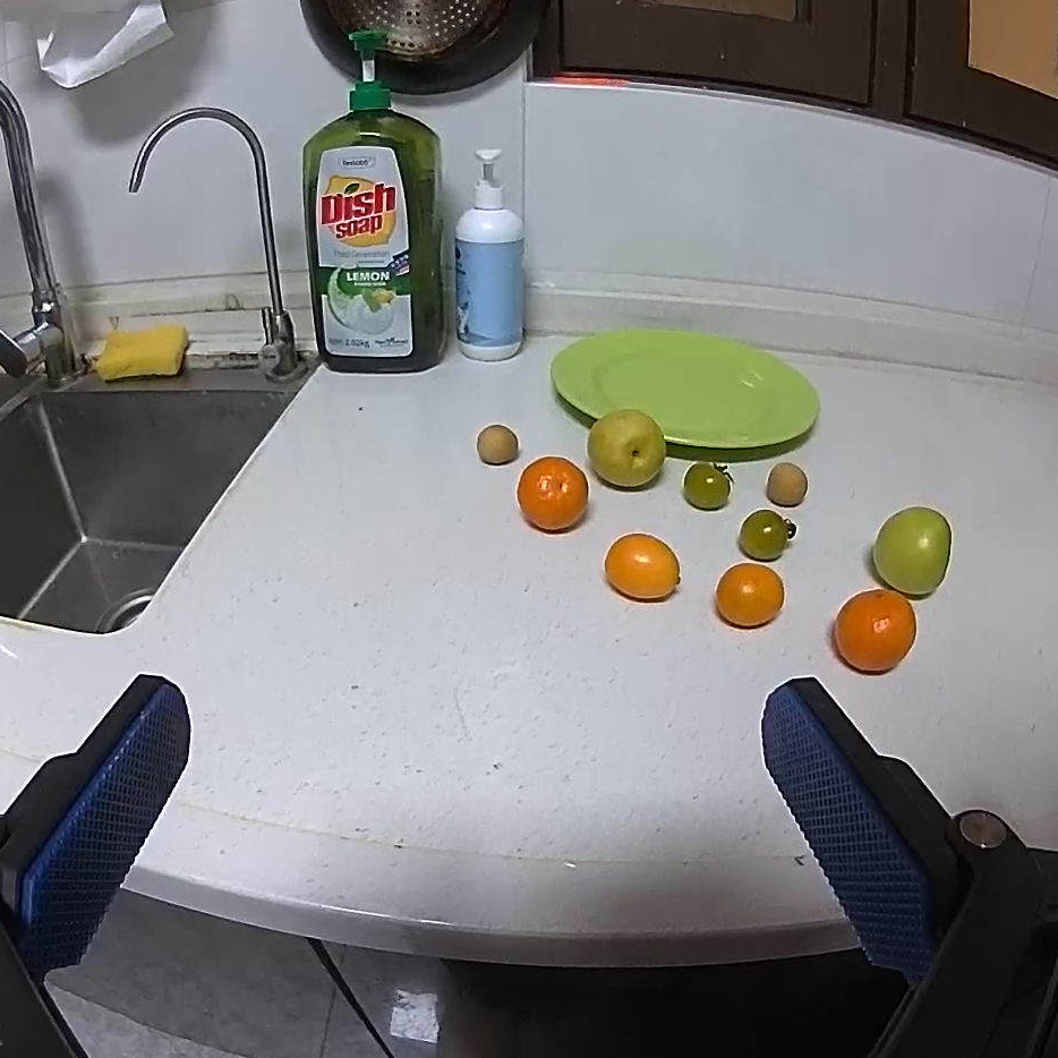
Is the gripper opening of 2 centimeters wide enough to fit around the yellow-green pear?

no

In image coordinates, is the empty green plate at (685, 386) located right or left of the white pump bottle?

right

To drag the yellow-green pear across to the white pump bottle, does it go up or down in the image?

up

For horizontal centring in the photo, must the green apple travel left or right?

left

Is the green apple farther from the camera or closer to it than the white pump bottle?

closer

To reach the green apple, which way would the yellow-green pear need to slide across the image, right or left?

right

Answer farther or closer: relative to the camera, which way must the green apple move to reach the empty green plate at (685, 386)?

farther

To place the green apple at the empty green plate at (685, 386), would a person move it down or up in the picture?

up

